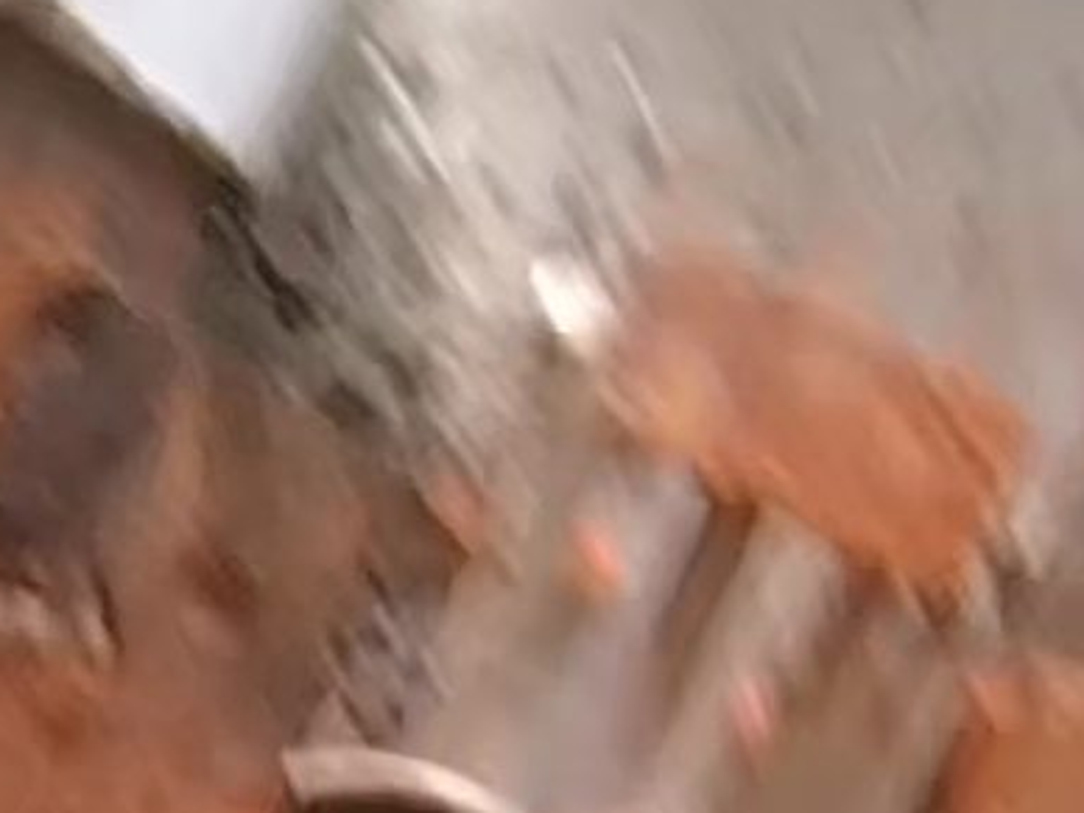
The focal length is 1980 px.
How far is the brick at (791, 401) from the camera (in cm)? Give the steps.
Opposite edges: (624, 320), (1008, 512)
Real size ≈ 21.0 cm
Size in pixels = √((1008 - 624)² + (512 - 320)²) = 429 px
Distance from the camera = focal length · real size / size in pixels = 1980 · 21.0 / 429 = 96.9 cm
